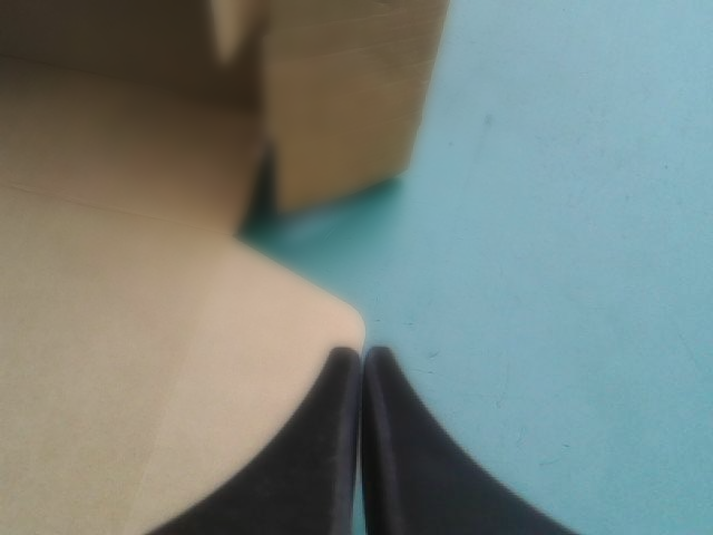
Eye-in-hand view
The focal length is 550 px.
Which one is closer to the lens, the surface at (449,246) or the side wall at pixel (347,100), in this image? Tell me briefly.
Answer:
the side wall at pixel (347,100)
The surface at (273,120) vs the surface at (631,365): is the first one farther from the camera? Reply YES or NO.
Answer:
NO.
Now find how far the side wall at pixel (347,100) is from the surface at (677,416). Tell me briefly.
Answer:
About 0.264m, straight-line.
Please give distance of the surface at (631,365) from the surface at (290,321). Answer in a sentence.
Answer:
I'd say 0.208m.
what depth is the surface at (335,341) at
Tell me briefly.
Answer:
Depth: 0.328m.
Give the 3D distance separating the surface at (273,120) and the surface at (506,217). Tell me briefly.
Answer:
Somewhere around 0.182m.
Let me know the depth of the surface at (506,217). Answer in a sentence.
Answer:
I'd estimate 0.375m.
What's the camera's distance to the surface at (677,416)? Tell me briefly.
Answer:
Looks like 0.326m.
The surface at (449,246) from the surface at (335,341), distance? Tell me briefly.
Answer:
About 0.099m, straight-line.
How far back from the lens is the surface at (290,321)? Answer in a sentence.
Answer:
I'd estimate 0.331m.
